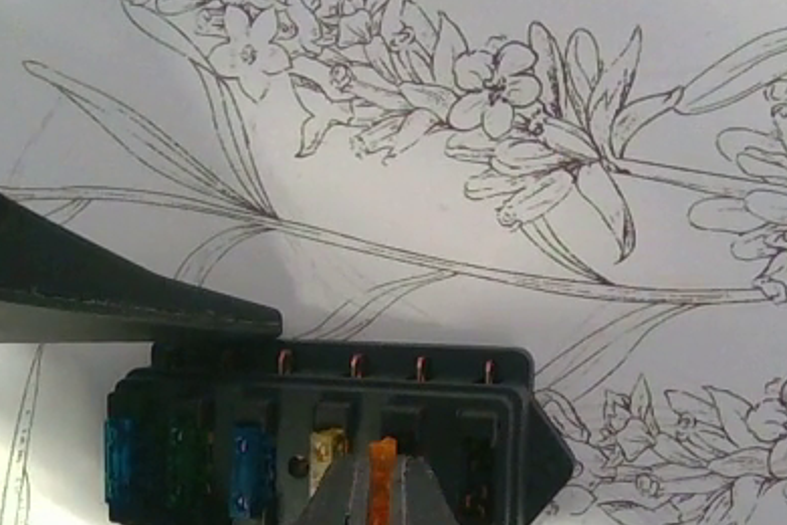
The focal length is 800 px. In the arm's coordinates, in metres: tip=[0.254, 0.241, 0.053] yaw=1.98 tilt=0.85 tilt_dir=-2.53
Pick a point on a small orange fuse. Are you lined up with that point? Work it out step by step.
Small orange fuse: at (384, 451)
Going straight down, the gripper lands at: (408, 445)
Offset right in the image ~ 0.006 m, ignoring height (the point only appears left of the landing spot because of the viewpoint)
Offset up in the image ~ 0.005 m
Image right, in the arm's axes = (cos(yaw), sin(yaw)) = (cos(1.98), sin(1.98)) = (-0.398, 0.917)
Image up, in the arm's axes = (-sin(yaw), cos(yaw)) = (-0.917, -0.398)
Move = offset right * image right + offset up * image up = 0.006 * (-0.398, 0.917) + 0.005 * (-0.917, -0.398) = (-0.007, 0.004) m
New position = tip + move = (0.254, 0.241) + (-0.007, 0.004) = (0.247, 0.245) m
Length of the move = sqrt((-0.007)**2 + 0.004**2) = 0.008 m
Lined up (within 0.02 m)? 0.008 < 0.02, so yes
